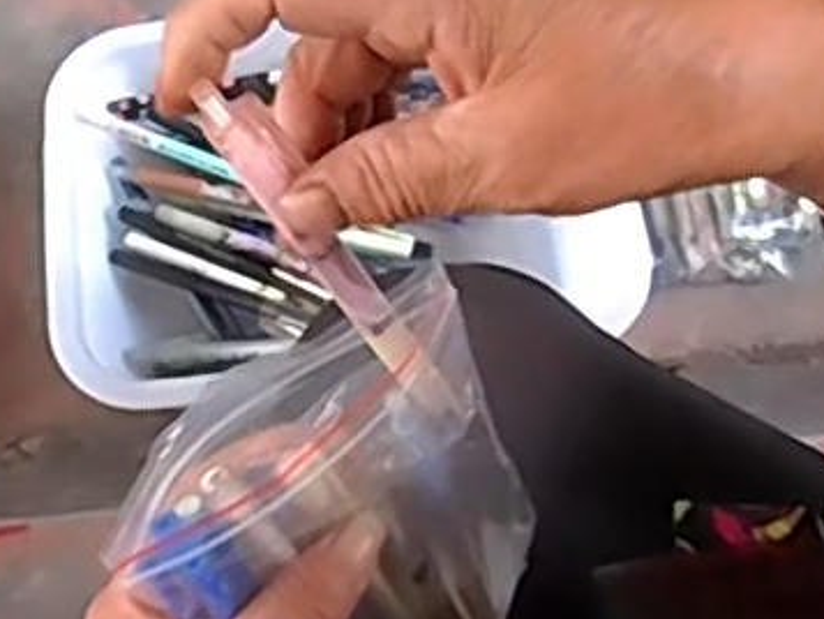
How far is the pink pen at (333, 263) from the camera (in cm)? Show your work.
Edge pixels: (207, 82), (447, 414)
Physical span parallel to the image plane ~ 9.9 cm
Apparent span = sqrt((447 - 207)**2 + (414 - 82)**2) = 410 px
Focal length ~ 1360 px
Distance = focal length * physical span / apparent span = 1360 * 9.9 / 410 = 32.8 cm
